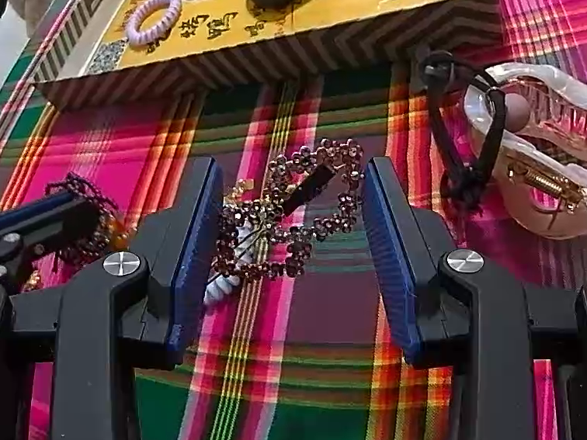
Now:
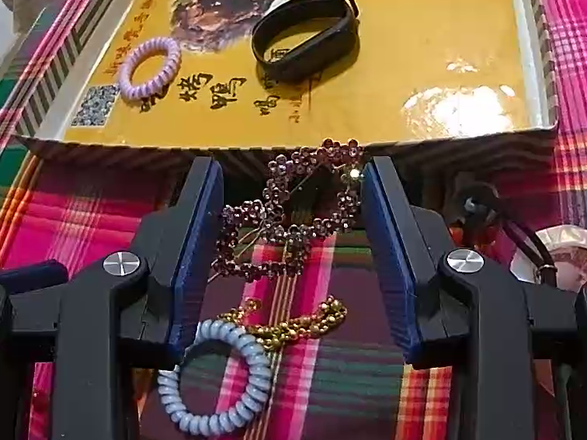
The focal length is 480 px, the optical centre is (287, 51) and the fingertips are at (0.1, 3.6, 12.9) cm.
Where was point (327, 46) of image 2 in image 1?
out of view
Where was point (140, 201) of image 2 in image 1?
[145, 123]
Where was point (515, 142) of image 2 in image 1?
[459, 7]
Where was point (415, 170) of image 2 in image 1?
[380, 51]
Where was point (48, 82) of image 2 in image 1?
[63, 40]
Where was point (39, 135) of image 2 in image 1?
[55, 79]
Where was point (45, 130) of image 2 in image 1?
[61, 77]
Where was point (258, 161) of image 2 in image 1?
[249, 64]
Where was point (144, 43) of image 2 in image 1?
[148, 0]
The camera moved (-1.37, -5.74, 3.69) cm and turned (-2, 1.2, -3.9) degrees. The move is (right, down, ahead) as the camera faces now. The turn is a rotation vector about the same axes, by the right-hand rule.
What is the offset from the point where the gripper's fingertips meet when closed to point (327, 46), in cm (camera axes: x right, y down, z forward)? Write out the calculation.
Match in image 1: out of view, so can't triangulate
Estimated depth: about 26.4 cm
Right of the camera = (x - centre x) * depth / focal length = (327 - 287) * 26.4 / 480 = 2.2 cm
Down from the camera = (y - centre y) * depth / focal length = (46 - 51) * 26.4 / 480 = -0.3 cm
Offset = (right, down, depth) - fingertips = (2.2, -0.3, 26.4) - (0.1, 3.6, 12.9) = (2.1, -3.9, 13.5) cm
Would the fingertips close on that exact spot? no
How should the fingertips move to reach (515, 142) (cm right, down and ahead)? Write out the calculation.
Match in image 1: (459, 7)
Lens distortion: too large to triangulate
Estimated depth: about 17.2 cm
Right of the camera: about 9.0 cm
Down from the camera: about 3.6 cm
Offset = (right, down, depth) - fingertips = (9.0, 3.6, 17.2) - (0.1, 3.6, 12.9) = (8.9, 0.0, 4.3) cm
Would the fingertips close on that exact spot? no
